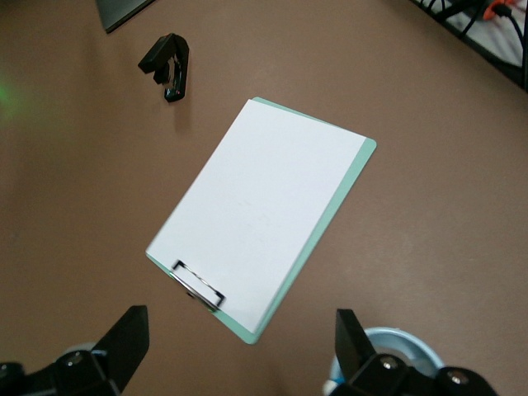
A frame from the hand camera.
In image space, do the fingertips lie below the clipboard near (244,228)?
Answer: Yes.
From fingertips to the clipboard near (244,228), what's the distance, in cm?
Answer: 28.4 cm.
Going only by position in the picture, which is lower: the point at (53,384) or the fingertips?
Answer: The point at (53,384).
